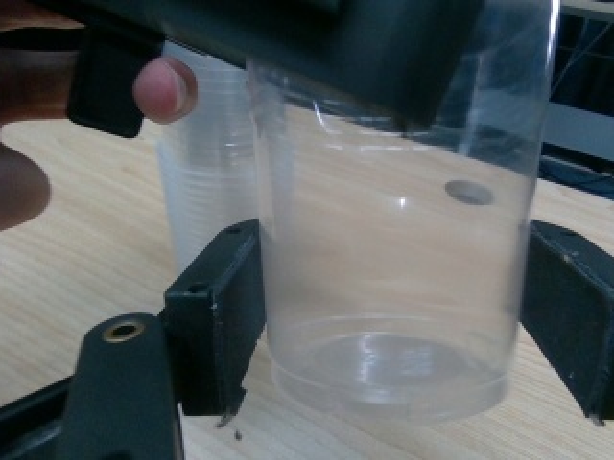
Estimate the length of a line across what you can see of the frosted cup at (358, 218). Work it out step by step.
Physical span ≈ 5.7 cm
Edge pixels: (261, 226), (529, 206)
Span in the image = √((529 - 261)² + (226 - 206)²) = 269 px
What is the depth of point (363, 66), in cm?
5.2
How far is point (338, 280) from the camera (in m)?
0.084
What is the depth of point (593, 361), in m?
0.077
